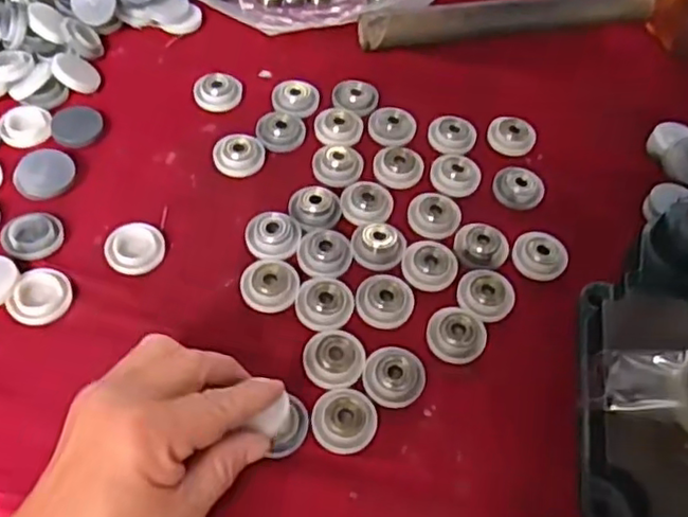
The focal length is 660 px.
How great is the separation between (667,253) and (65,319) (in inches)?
13.78

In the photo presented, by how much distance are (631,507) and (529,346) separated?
0.324 ft

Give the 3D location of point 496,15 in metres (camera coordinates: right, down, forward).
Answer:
(0.122, -0.193, 0.526)

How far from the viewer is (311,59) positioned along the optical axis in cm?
51.7

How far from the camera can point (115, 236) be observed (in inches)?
15.76

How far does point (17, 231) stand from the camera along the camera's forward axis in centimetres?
39.7

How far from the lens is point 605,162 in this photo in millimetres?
475

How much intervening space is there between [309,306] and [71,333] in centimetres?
13.4

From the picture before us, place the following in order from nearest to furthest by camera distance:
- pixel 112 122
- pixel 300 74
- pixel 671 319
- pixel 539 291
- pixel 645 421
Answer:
1. pixel 645 421
2. pixel 671 319
3. pixel 539 291
4. pixel 112 122
5. pixel 300 74

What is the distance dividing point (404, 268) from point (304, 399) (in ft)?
0.35

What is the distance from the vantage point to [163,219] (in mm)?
418

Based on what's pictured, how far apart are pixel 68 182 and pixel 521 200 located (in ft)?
0.97

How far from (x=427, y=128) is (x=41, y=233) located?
0.881 feet

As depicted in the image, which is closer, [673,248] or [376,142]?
[673,248]

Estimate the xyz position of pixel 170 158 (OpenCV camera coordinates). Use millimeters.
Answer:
(-117, -68, 449)

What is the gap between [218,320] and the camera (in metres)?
0.38

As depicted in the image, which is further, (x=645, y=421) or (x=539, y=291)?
(x=539, y=291)

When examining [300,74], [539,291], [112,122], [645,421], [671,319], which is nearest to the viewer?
[645,421]

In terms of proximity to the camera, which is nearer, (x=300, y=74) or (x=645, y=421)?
(x=645, y=421)

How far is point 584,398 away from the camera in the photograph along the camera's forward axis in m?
0.36

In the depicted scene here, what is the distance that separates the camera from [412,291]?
15.52 inches

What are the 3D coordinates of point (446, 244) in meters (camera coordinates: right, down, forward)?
(0.065, -0.009, 0.424)

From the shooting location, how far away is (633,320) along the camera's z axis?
37.1 centimetres
